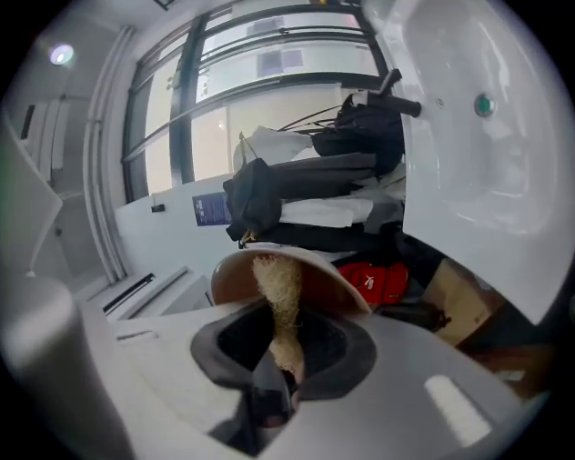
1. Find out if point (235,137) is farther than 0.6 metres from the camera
Yes.
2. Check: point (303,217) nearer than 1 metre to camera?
Yes.
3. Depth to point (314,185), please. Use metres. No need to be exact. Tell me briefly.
Estimated at 0.67 metres.
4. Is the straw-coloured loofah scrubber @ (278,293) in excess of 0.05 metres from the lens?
Yes.
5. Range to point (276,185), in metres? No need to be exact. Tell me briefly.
It's about 0.66 metres away.
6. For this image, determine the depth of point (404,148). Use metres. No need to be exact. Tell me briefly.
Approximately 0.54 metres.
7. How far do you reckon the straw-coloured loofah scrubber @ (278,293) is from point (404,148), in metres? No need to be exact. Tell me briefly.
About 0.93 metres, straight-line.
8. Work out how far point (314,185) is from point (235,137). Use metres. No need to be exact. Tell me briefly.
Close to 1.29 metres.
